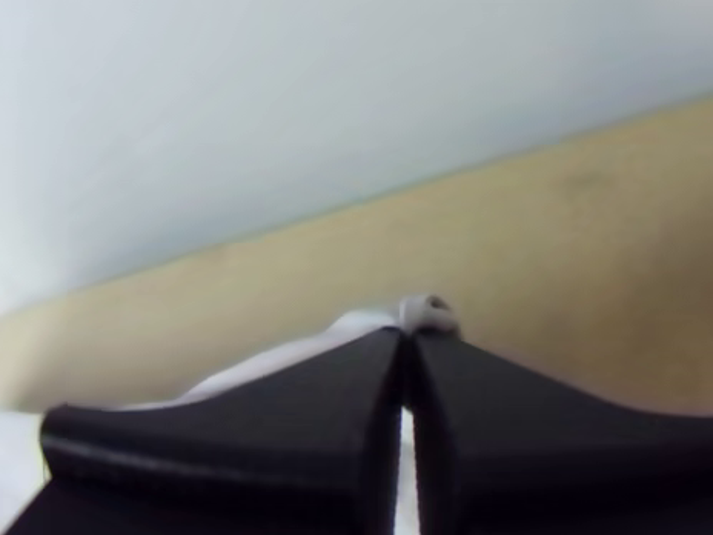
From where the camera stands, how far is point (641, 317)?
0.202 m

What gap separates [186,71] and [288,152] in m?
0.096

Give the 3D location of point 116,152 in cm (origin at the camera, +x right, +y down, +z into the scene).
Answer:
(-20.6, -9.1, 40.7)

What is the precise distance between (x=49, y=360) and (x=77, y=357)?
2.68 inches

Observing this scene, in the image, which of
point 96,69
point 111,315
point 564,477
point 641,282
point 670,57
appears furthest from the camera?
point 111,315

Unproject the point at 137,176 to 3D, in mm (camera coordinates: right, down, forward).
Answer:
(-191, -74, 425)

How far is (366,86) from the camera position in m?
0.328

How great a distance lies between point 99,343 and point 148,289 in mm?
73

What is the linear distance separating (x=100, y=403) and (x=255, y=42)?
304 mm

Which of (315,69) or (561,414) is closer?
(561,414)

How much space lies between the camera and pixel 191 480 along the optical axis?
40 millimetres

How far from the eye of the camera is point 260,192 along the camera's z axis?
1.362 feet

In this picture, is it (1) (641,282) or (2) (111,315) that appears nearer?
(1) (641,282)

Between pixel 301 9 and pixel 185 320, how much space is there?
241 mm

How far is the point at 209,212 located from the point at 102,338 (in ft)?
0.528

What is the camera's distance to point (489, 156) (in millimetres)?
353

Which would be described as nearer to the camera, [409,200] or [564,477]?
[564,477]

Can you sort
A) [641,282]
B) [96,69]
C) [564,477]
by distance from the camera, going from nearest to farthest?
[564,477] → [641,282] → [96,69]

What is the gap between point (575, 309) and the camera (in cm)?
22.4

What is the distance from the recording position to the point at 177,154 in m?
0.399

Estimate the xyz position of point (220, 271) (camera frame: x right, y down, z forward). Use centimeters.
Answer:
(-10.7, 0.5, 40.8)

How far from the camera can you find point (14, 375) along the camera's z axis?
0.531 metres

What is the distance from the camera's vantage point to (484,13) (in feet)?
0.904
